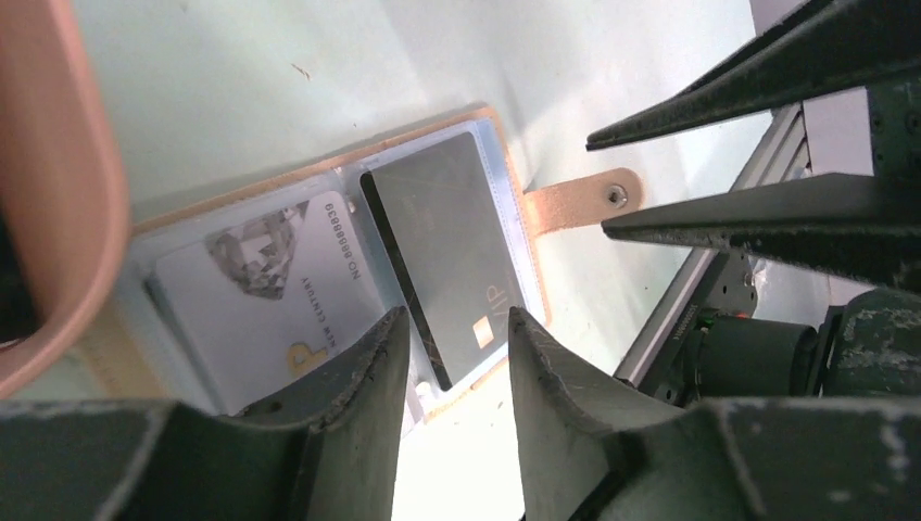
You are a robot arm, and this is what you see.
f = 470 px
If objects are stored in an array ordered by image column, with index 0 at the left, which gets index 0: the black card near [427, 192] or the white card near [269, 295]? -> the white card
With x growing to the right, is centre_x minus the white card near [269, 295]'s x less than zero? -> no
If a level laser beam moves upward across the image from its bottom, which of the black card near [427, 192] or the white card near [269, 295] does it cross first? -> the white card
